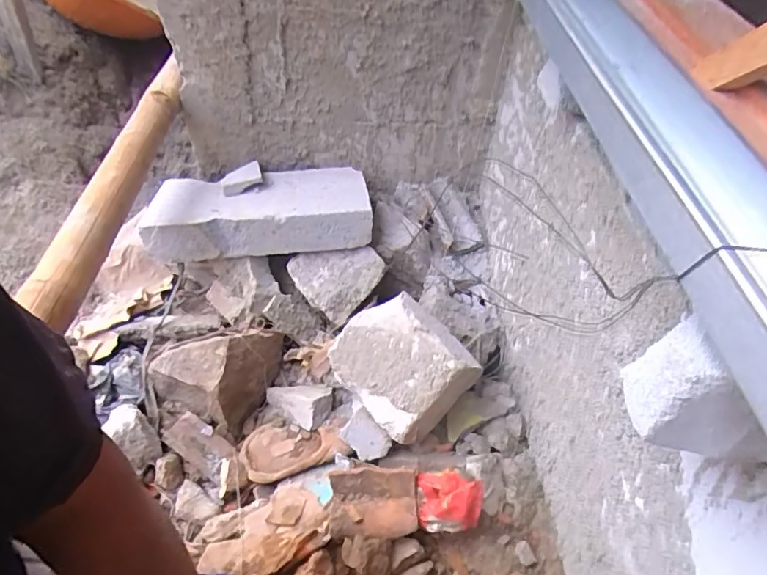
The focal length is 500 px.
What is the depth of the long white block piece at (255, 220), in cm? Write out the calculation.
Endpoints: (138, 223), (372, 206)
True size ≈ 42.8 cm
Apparent size = √((372 - 138)² + (223 - 206)²) = 235 px
Distance from the camera = focal length × true size / apparent size = 500 × 42.8 / 235 = 91.1 cm
